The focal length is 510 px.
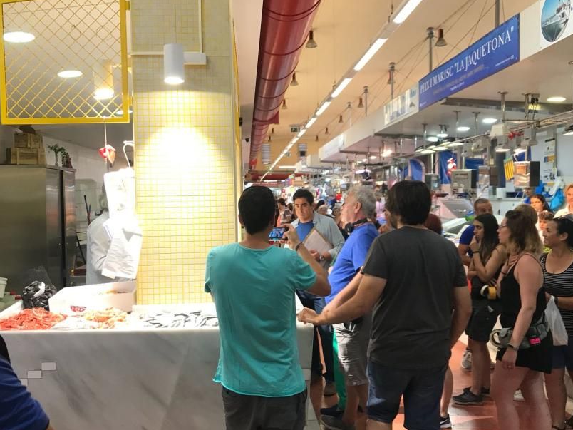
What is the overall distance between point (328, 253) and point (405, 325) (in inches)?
87.8

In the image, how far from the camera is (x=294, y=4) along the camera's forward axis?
3678mm

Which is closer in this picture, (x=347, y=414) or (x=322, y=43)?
(x=347, y=414)

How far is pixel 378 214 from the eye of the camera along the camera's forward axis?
395 inches

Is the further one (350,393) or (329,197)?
(329,197)

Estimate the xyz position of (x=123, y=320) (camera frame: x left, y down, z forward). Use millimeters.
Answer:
(1002, 649, 3096)

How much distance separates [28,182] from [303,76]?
27.2 feet

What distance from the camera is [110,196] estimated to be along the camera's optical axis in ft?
11.1

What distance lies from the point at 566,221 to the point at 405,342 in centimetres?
182

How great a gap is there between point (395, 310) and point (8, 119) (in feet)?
9.00

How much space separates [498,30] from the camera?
5.06 m

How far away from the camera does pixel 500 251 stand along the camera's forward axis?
12.6 feet

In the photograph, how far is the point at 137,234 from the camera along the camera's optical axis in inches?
130

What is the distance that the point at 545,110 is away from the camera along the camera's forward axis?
8.24 m

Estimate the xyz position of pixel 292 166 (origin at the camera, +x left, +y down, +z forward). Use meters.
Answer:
(-0.34, -2.80, 29.30)

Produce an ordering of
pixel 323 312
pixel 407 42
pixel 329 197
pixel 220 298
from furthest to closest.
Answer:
pixel 329 197, pixel 407 42, pixel 323 312, pixel 220 298

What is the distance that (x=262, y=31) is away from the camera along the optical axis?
499cm

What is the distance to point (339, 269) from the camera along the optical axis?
3.48 meters

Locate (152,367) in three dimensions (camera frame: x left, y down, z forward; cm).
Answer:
(73, 84, 276)

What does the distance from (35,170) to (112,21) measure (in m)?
3.98

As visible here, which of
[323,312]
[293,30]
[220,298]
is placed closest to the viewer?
[220,298]

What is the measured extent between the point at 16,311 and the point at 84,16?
2.25 metres

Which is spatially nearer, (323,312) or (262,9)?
(323,312)
